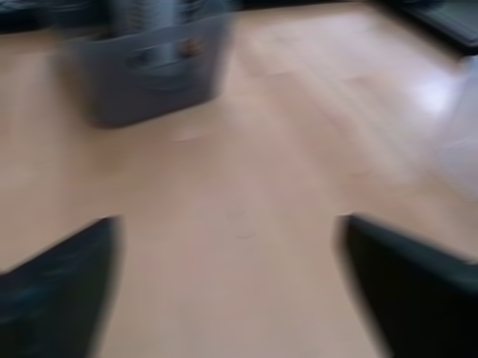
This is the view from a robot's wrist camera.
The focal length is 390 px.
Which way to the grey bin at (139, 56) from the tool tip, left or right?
left
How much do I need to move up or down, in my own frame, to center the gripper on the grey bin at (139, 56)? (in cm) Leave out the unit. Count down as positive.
-3.6
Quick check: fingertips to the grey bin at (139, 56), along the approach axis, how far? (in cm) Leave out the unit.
21.3
